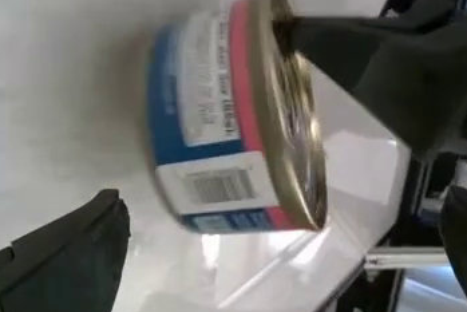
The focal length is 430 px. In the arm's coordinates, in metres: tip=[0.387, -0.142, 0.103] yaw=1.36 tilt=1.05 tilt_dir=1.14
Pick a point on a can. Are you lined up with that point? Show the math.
Can: at (233, 125)
Where the gripper would land if lowered straight down: (69, 133)
Gap right in the image ≈ 0.023 m
Gap up in the image ≈ 0.005 m
Image right, in the arm's axes = (cos(yaw), sin(yaw)) = (cos(1.36), sin(1.36)) = (0.209, 0.978)
Image up, in the arm's axes = (-sin(yaw), cos(yaw)) = (-0.978, 0.209)
Move = gap right · image right + gap up · image up = 0.023 · (0.209, 0.978) + 0.005 · (-0.978, 0.209) = (0.000, 0.024) m
New position = tip + move = (0.387, -0.142) + (0.000, 0.024) = (0.387, -0.118) m
Distance to move = √(0.000² + 0.024²) = 0.024 m
Lined up (within 0.02 m)? 0.024 ≥ 0.02, so no
